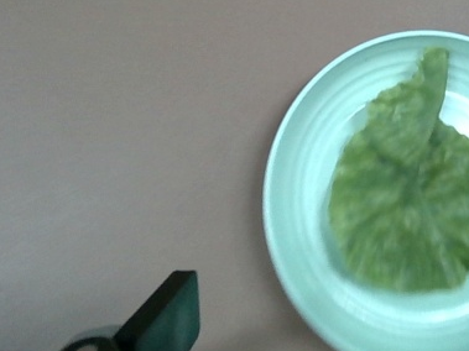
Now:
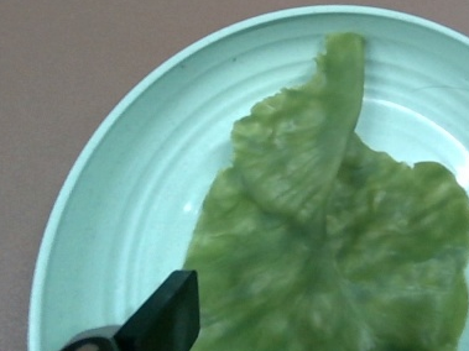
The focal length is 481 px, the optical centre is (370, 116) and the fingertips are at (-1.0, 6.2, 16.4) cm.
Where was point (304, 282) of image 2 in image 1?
[402, 200]
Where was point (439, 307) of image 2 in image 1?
out of view
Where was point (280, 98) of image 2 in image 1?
[396, 89]
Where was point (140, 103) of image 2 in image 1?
[314, 87]
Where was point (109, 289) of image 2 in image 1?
[291, 194]
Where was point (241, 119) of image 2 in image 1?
[372, 100]
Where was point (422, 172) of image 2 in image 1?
out of view
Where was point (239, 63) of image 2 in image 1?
[368, 62]
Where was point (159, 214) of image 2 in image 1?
[317, 152]
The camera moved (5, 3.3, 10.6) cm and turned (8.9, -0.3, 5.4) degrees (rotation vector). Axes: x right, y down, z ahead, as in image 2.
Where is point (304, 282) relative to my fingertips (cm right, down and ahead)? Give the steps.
Match in image 1: (402, 200)
Lens distortion: small
Without the rotation = (402, 200) rotated by (-8.9, 0.3, -5.4) degrees = (418, 276)
Parallax in x = 418 - 304 = 114 px
Pixels from centre = 418 - 370 = 48 px
Depth = (focal length · move right - pixels from centre · move ahead) / parallax = (481 · 5 - 48 · 10.6) / 114 = (2405 - 508.8) / 114 = 1896.2 / 114 = 16.6 cm
Right of the camera = (x - centre x) · depth / focal length = (304 - 370) · 16.6 / 481 = -2.3 cm
Down from the camera = (y - centre y) · depth / focal length = (282 - 116) · 16.6 / 481 = 5.7 cm
Offset = (right, down, depth) - fingertips = (-2.3, 5.7, 16.6) - (-1.0, 6.2, 16.4) = (-1.3, -0.5, 0.2) cm
Between the fingers? yes
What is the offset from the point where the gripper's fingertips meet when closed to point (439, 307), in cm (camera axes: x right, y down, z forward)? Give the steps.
Match in image 1: out of view, so can't triangulate
Estimated depth ≈ 17.2 cm
Right of the camera = (x - centre x) · depth / focal length = (439 - 370) · 17.2 / 481 = 2.5 cm
Down from the camera = (y - centre y) · depth / focal length = (307 - 116) · 17.2 / 481 = 6.8 cm
Offset = (right, down, depth) - fingertips = (2.5, 6.8, 17.2) - (-1.0, 6.2, 16.4) = (3.5, 0.6, 0.8) cm
Between the fingers? maybe
